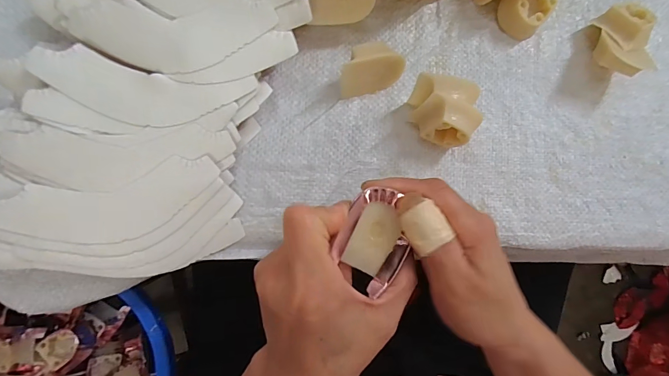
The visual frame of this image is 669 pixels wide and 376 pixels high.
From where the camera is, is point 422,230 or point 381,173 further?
point 381,173

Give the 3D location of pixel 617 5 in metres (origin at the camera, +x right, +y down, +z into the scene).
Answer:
(0.219, -0.141, 0.258)

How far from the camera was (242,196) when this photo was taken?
252mm

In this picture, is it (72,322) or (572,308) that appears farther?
(572,308)

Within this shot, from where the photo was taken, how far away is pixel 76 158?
0.221 meters

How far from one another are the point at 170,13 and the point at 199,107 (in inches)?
2.20

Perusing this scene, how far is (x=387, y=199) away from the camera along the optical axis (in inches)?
7.65

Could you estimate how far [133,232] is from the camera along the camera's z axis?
236 mm

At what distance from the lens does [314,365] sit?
0.584 feet

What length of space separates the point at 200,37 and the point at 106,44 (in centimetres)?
5.3

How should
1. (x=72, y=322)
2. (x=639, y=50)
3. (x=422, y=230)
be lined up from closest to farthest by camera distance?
(x=422, y=230)
(x=639, y=50)
(x=72, y=322)

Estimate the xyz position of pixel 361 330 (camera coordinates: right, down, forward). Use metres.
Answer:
(0.015, 0.073, 0.183)

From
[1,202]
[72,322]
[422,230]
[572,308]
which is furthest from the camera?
[572,308]

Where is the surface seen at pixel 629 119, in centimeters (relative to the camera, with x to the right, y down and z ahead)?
(24.1, -5.6, 27.0)

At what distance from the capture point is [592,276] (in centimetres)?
97.7

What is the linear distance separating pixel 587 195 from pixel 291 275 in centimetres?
24.1

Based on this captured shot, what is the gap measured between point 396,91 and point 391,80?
1.4 centimetres

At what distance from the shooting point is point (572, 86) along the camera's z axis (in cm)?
27.2

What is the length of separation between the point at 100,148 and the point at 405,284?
19.3 centimetres

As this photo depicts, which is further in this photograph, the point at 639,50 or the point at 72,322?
the point at 72,322

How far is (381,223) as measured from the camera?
7.67 inches

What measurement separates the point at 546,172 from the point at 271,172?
0.684 feet

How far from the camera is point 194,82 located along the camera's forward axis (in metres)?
0.228
